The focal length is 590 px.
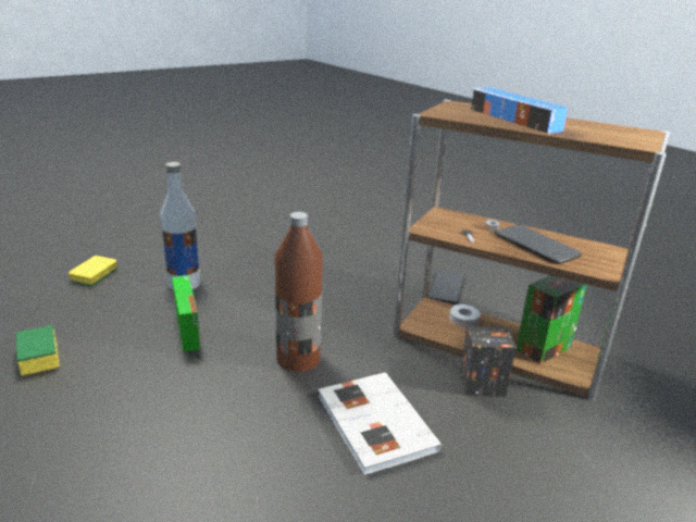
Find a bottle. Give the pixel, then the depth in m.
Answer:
[298, 297], 1.081 m

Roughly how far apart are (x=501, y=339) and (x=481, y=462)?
229 millimetres

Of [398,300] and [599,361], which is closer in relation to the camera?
[599,361]

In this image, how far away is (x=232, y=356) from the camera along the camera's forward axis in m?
1.193

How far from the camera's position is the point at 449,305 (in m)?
1.375

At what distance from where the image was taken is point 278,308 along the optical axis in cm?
111.0

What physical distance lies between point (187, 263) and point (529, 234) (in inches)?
30.23

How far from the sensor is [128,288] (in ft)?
4.644

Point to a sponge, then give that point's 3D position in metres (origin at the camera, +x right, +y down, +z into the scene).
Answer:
(36, 350), at (-0.588, 0.169, 1.120)

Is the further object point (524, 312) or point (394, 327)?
point (394, 327)

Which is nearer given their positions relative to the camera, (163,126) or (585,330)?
(585,330)

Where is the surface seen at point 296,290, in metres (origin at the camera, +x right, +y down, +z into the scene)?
(-0.094, 0.054, 1.074)

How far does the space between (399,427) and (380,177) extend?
4.476 feet

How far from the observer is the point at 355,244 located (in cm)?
169.3

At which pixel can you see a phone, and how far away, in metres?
(446, 287), 1.468 metres

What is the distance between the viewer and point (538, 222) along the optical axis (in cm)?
189.9

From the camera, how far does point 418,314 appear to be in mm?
1331

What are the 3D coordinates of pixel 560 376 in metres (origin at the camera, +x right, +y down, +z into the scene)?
(0.411, 0.224, 1.148)

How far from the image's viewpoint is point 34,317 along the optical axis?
1290mm

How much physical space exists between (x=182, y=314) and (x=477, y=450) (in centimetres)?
60.5
